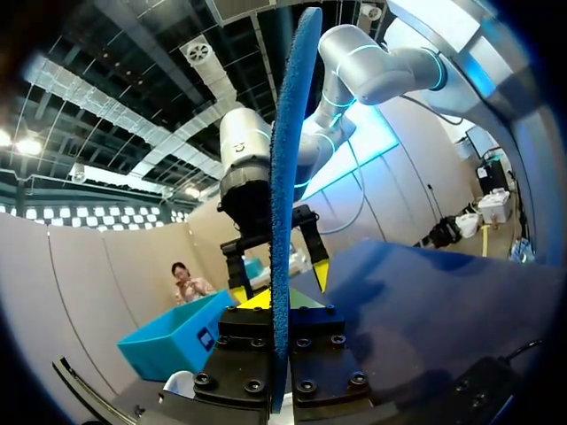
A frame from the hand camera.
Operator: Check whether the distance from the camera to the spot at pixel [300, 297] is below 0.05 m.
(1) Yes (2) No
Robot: 2
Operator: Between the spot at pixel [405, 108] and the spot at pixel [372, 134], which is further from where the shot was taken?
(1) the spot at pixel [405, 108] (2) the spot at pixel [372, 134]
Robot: 1
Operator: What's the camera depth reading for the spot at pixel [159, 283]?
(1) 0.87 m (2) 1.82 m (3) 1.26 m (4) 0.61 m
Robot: 2
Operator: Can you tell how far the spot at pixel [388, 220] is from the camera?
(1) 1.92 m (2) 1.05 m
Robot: 1
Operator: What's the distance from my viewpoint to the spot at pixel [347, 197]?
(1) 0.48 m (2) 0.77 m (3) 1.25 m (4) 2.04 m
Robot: 4
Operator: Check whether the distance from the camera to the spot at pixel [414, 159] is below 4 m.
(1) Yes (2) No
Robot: 1
